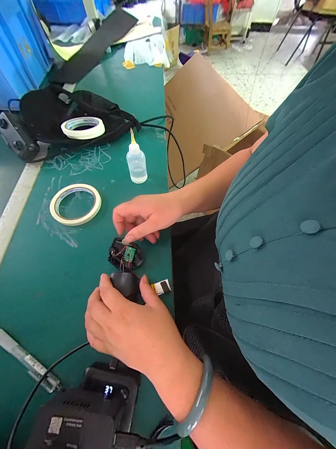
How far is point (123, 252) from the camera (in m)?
0.29
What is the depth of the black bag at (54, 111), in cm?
43.1
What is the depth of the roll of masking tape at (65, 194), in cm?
34.2
